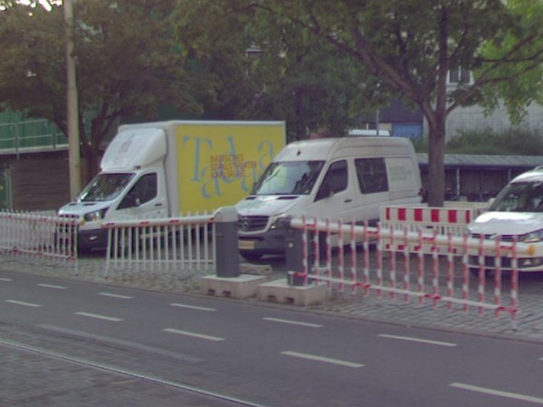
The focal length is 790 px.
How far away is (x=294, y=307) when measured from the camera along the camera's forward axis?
1149 centimetres

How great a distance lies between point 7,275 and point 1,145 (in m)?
18.6

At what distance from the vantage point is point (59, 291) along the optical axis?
549 inches

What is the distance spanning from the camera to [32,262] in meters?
17.3

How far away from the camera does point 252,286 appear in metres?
12.4

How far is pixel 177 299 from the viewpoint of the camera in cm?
1284

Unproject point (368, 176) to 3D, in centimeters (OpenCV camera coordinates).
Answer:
(223, -60, 1778)

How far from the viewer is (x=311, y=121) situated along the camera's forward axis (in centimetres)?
3116

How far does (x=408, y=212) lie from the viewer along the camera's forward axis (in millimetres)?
15878

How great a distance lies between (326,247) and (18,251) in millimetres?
9272

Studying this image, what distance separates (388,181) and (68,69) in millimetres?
14349

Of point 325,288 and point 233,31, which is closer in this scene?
point 325,288

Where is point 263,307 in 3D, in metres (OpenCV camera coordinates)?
(-0.08, 1.48, 11.70)

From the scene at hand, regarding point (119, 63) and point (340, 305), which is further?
point (119, 63)

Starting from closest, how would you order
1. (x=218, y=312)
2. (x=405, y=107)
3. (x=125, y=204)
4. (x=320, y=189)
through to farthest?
(x=218, y=312)
(x=320, y=189)
(x=405, y=107)
(x=125, y=204)

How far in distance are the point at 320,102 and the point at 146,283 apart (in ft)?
56.3

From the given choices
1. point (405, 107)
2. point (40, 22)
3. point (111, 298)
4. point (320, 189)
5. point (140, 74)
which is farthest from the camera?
point (140, 74)

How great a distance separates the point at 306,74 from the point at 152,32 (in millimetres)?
6573

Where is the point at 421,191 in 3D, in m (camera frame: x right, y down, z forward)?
(3.65, -0.29, 19.03)

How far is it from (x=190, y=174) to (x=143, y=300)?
893 centimetres

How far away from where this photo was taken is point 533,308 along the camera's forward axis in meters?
10.6

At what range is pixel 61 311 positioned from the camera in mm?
11144
